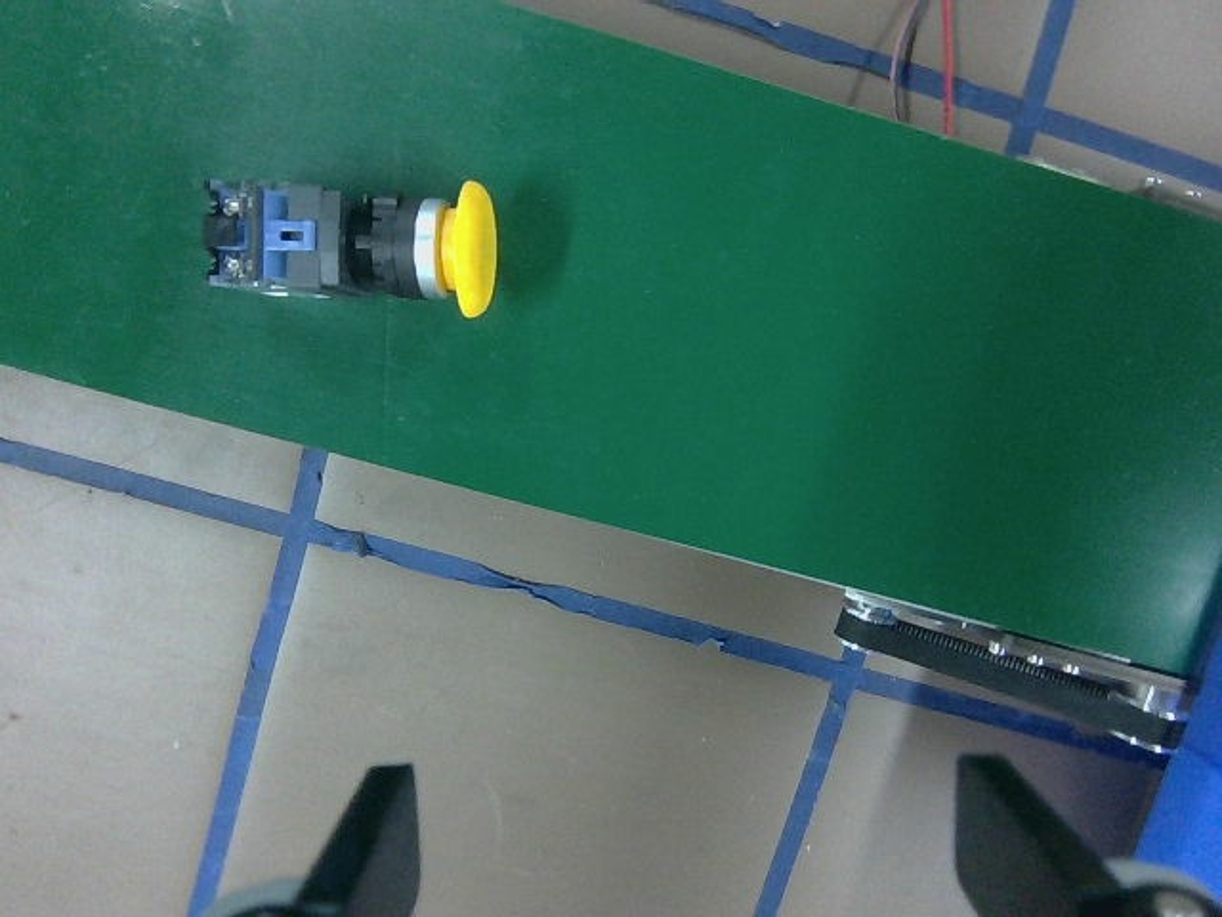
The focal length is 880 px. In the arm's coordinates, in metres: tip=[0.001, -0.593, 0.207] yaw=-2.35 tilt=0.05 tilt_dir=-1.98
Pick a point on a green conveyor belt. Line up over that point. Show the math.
Green conveyor belt: at (804, 335)
Where the gripper would land: (625, 563)
Error right in the picture ≈ 0.054 m
Error up in the picture ≈ 0.088 m
Picture right, in the arm's axes = (cos(yaw), sin(yaw)) = (cos(-2.35), sin(-2.35)) = (-0.703, -0.711)
Picture up, in the arm's axes = (-sin(yaw), cos(yaw)) = (0.711, -0.703)
Move = error right * picture right + error up * picture up = 0.054 * (-0.703, -0.711) + 0.088 * (0.711, -0.703) = (0.025, -0.100) m
Target = tip + move = (0.001, -0.593) + (0.025, -0.100) = (0.026, -0.693) m
Length of the move = sqrt(0.025^2 + (-0.100)^2) = 0.103 m
Lined up to begin with (within 0.02 m)? 0.103 >= 0.02, so no
